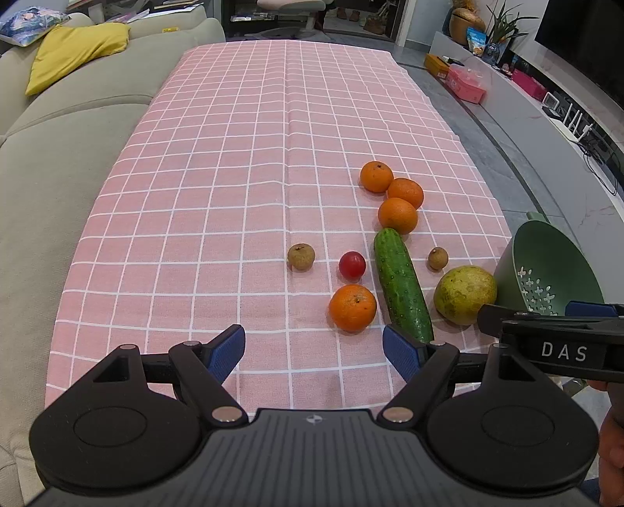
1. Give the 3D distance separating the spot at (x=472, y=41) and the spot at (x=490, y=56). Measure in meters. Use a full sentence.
The 3D distance between the spot at (x=472, y=41) and the spot at (x=490, y=56) comes to 0.196m.
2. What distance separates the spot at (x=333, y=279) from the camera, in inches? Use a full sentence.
The spot at (x=333, y=279) is at a depth of 11.8in.
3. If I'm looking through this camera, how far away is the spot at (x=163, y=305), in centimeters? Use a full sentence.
The spot at (x=163, y=305) lies at roughly 26.1cm from the camera.
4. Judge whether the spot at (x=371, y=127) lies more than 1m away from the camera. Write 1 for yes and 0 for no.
0
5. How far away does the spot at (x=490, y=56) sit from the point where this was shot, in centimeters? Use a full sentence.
The spot at (x=490, y=56) is at a depth of 144.7cm.
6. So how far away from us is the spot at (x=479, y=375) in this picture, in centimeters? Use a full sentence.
Seen from the camera, the spot at (x=479, y=375) lies at a depth of 8.6cm.
